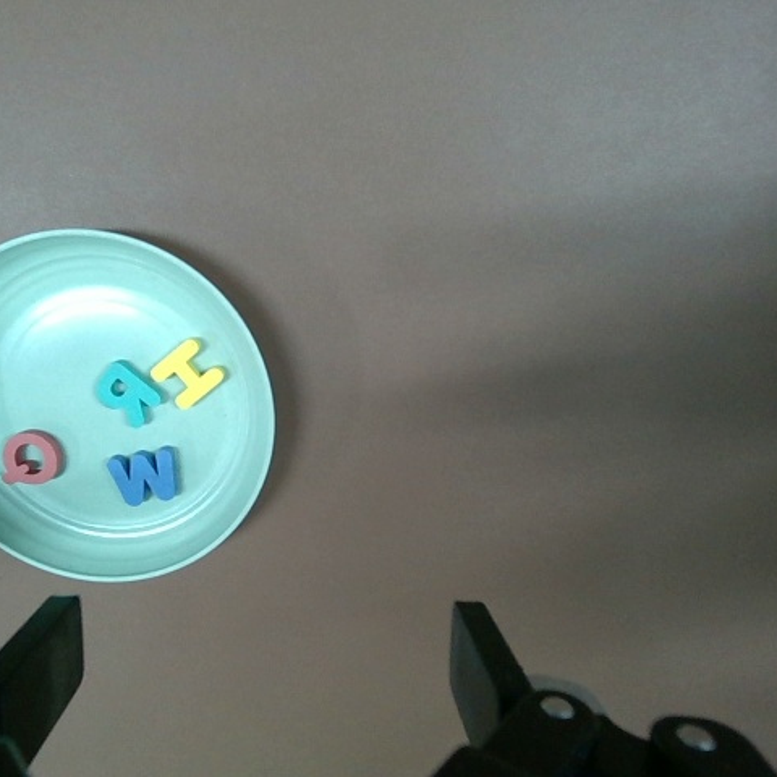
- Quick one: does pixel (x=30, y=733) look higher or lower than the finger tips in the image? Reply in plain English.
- In the image, pixel (x=30, y=733) appears lower than the finger tips.
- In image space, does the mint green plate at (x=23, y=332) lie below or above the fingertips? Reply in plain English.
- In the picture, the mint green plate at (x=23, y=332) is above the fingertips.
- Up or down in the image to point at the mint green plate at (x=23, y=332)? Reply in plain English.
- Aiming the end effector at the mint green plate requires, in the camera image, a move up.
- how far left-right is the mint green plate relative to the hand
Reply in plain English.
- In the left-right direction, the mint green plate is displaced from the claw by 14.9 centimetres left.
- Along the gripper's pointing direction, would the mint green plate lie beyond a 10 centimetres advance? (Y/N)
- Y
